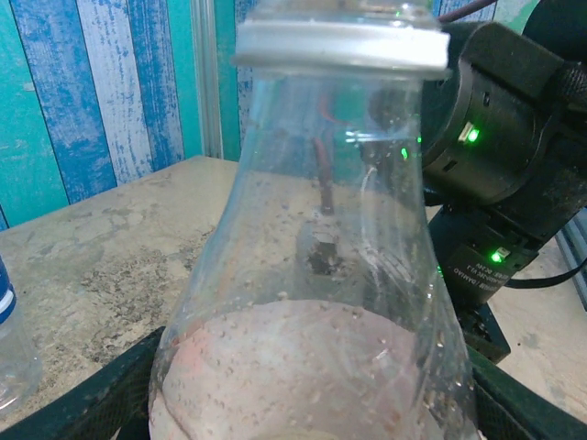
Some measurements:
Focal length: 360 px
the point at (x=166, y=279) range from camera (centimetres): 40.3
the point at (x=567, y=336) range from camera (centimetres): 33.8
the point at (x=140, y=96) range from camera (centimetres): 67.9
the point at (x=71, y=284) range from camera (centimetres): 38.9
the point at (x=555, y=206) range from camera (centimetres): 17.3
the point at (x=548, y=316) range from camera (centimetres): 36.3
